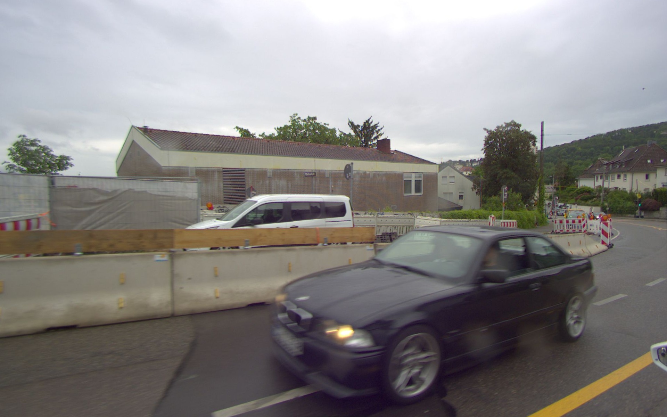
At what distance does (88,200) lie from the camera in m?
8.89

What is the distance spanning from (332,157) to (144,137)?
12.6 m

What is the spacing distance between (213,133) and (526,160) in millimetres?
47639

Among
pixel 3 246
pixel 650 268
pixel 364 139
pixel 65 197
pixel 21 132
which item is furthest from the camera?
pixel 364 139

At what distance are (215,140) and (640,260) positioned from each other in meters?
22.5

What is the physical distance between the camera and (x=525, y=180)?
169ft

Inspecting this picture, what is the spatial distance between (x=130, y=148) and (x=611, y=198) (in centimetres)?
8012

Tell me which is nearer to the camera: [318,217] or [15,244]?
[15,244]

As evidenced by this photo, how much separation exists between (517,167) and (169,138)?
52.0 meters

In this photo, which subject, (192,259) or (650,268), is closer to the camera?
(192,259)

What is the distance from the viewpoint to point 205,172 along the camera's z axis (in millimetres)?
19508

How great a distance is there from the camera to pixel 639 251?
43.3ft

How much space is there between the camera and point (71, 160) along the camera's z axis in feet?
102

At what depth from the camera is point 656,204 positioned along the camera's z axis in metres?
54.8

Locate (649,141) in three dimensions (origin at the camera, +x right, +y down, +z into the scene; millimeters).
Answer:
(66172, -14074, 72292)

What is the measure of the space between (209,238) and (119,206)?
5.70 meters

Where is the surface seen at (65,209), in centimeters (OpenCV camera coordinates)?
(-690, -3, 871)

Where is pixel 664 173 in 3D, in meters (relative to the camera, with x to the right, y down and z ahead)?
(56.91, -6.21, 59.23)

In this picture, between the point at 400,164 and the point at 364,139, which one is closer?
the point at 400,164

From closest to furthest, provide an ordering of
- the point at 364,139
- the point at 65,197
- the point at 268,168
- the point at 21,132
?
the point at 65,197
the point at 268,168
the point at 21,132
the point at 364,139

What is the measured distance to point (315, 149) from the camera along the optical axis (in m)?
28.5

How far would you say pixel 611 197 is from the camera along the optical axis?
218ft

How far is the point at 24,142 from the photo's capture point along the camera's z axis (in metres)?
29.5
